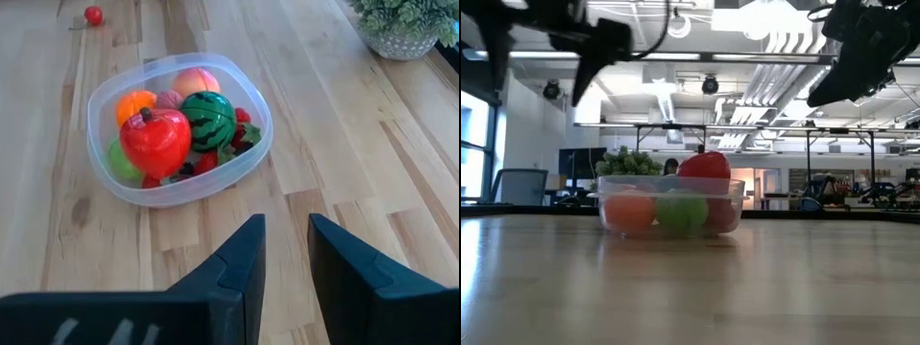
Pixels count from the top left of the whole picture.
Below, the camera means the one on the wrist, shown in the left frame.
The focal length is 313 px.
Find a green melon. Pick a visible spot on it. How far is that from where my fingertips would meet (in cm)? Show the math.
Where the fingertips would meet: pixel (291, 227), depth ≈ 10.9 cm
Green melon: pixel (208, 116), depth ≈ 28.2 cm
Forward = object depth - fingertip depth = 28.2 - 10.9 = 17.3 cm
Right of the fingertips ≈ -5.9 cm
Down from the fingertips ≈ -7.1 cm
Straight-line distance = sqrt(forward^2 + right^2 + down^2) = sqrt(17.3^2 + (-5.9)^2 + (-7.1)^2) = 19.6 cm
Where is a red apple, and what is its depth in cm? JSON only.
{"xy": [154, 137], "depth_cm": 24.8}
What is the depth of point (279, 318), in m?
0.250
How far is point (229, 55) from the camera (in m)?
0.438
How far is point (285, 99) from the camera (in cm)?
38.8
